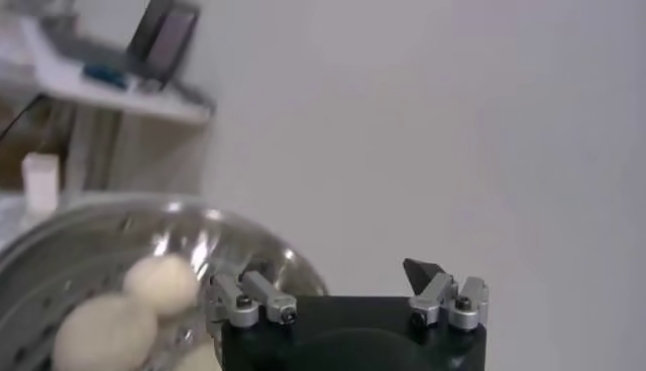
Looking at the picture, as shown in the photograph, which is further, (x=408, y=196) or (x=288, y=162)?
(x=288, y=162)

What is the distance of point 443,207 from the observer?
0.453 metres

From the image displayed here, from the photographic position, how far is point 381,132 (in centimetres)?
53.8

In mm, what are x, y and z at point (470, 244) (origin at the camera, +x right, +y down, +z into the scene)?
(185, 74, 423)

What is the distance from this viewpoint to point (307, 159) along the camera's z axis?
2.207ft

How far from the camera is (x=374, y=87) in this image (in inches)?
21.76

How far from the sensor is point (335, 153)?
2.015 feet

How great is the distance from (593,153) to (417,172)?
8.02 inches

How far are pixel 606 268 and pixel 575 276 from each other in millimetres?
27

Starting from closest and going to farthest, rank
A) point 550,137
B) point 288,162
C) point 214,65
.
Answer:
point 550,137 < point 288,162 < point 214,65

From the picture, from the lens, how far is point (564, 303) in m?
0.351

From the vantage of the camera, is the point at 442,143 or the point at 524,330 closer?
the point at 524,330

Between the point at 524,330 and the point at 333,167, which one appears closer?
the point at 524,330

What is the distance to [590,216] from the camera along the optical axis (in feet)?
1.117

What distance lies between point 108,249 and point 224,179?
20.10 inches

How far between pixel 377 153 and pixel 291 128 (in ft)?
0.799

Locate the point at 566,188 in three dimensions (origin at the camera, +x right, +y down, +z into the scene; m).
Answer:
(0.260, 0.001, 0.356)

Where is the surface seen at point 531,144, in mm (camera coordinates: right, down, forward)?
(238, -49, 382)

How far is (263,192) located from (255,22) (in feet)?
1.388

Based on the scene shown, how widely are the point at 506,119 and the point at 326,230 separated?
0.352 m

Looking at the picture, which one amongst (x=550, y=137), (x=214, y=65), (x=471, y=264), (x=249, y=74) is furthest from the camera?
(x=214, y=65)

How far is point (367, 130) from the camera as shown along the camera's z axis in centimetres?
55.9

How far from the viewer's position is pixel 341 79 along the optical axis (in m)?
0.614
